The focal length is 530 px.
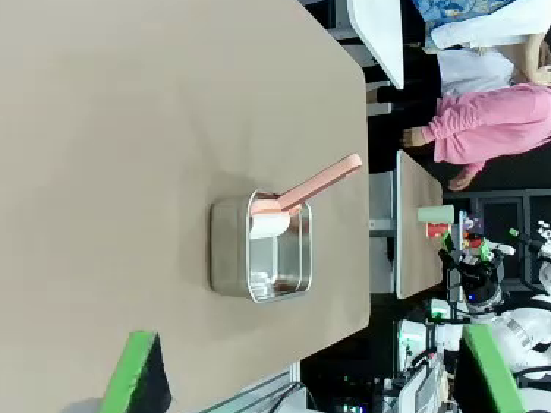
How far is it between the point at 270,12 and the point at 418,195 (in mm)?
1767

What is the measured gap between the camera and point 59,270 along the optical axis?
394mm

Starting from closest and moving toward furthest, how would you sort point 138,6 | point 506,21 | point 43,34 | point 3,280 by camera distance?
point 3,280 < point 43,34 < point 138,6 < point 506,21

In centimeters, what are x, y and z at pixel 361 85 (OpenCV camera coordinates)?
(19.1, -27.1, 116.1)

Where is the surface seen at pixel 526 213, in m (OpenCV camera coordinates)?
(2.263, 0.068, 4.438)

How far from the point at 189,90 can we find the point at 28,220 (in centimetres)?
25.5

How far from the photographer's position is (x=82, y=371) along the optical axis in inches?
16.06

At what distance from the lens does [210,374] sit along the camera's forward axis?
57.9cm

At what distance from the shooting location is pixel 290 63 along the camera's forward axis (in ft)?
2.667

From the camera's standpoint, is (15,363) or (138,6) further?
(138,6)

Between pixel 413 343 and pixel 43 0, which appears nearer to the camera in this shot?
pixel 43 0

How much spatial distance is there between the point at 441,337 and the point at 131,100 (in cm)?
186.4

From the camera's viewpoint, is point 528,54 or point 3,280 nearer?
point 3,280

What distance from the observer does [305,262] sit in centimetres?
71.5

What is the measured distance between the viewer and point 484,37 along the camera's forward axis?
73.73 inches

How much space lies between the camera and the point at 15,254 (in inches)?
13.92

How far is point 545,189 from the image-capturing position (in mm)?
4361

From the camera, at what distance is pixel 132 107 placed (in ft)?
1.571

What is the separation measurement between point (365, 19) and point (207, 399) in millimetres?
1031

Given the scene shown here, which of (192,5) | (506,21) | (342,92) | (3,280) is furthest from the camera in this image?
(506,21)

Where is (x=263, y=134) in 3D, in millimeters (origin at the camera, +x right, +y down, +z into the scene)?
(-17, -98, 717)

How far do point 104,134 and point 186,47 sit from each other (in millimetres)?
166

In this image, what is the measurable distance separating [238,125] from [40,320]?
0.365m
